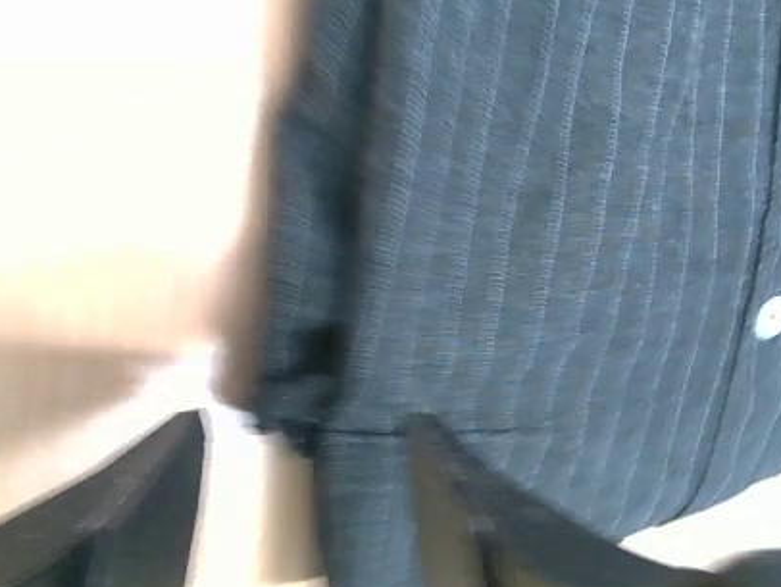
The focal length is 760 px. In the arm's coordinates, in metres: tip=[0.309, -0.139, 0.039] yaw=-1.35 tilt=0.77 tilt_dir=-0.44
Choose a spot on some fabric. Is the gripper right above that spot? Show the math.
Fabric: at (587, 127)
Going straight down, the gripper lands at: (262, 396)
Error right in the picture ≈ 0.069 m
Error up in the picture ≈ 0.055 m
Picture right, in the arm's axes = (cos(yaw), sin(yaw)) = (cos(-1.35), sin(-1.35)) = (0.219, -0.976)
Picture up, in the arm's axes = (-sin(yaw), cos(yaw)) = (0.976, 0.219)
Move = error right × picture right + error up × picture up = 0.069 × (0.219, -0.976) + 0.055 × (0.976, 0.219) = (0.069, -0.055) m
Target = tip + move = (0.309, -0.139) + (0.069, -0.055) = (0.378, -0.194) m
Distance to move = √(0.069² + (-0.055)²) = 0.088 m
Lined up (within 0.02 m)? 0.088 ≥ 0.02, so no
